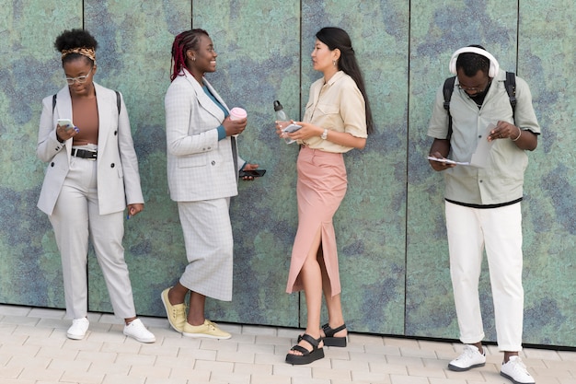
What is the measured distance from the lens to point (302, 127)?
588cm

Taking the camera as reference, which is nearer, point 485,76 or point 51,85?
point 485,76

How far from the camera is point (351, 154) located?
21.0 feet

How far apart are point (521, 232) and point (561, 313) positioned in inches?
35.6

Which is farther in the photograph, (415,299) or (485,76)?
(415,299)

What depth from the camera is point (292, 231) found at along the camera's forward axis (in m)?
6.60

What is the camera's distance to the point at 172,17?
256 inches

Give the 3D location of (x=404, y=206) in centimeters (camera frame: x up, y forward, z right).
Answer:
(-10, 641, 81)

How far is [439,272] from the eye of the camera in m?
6.45

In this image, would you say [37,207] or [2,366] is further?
[37,207]

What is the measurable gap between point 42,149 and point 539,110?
3327mm

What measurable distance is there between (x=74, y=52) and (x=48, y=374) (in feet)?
6.73

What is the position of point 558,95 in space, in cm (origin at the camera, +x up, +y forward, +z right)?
(65, 614, 181)

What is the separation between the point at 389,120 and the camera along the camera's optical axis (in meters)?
6.34

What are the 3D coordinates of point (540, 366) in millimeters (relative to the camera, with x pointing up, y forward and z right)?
(-1158, 6082, 1673)

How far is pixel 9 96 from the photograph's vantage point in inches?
265

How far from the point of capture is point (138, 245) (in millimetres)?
6754

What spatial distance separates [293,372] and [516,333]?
4.64 ft

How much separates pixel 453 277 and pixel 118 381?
2.21 meters

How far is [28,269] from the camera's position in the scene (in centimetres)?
690

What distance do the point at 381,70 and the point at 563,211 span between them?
1.57 m
